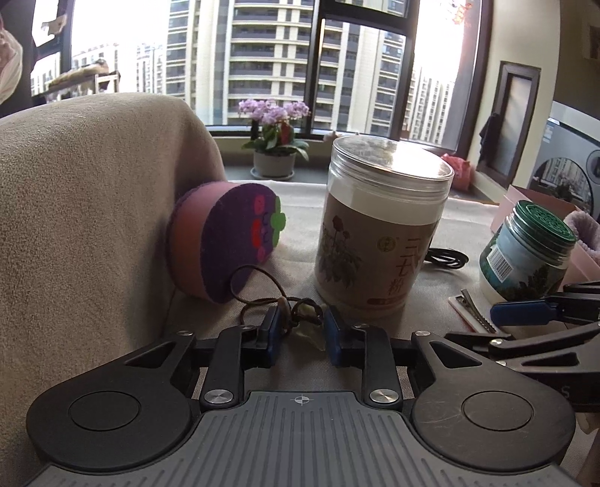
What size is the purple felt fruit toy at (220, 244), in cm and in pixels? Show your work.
Real size ≈ 7.5 cm
Endpoints: (203, 299), (239, 184)
Size in pixels = √((239 − 203)² + (299 − 184)²) = 121 px
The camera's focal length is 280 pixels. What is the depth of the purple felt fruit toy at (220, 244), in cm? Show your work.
Depth = focal length × real size / size in pixels = 280 × 7.5 / 121 = 17.4 cm
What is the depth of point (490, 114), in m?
1.64
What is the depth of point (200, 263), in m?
0.15
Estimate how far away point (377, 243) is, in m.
0.15
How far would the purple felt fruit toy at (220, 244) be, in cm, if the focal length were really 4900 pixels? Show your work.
Depth = focal length × real size / size in pixels = 4900 × 7.5 / 121 = 303.7 cm
